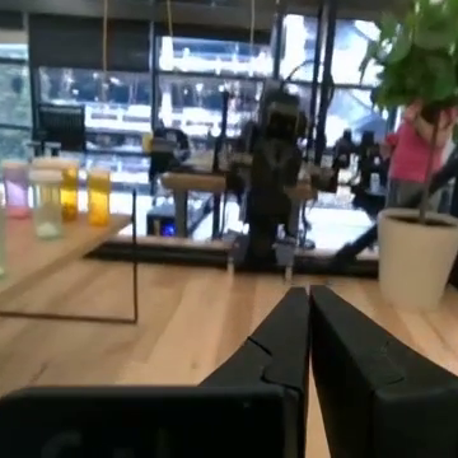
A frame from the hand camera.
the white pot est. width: 11 centimetres
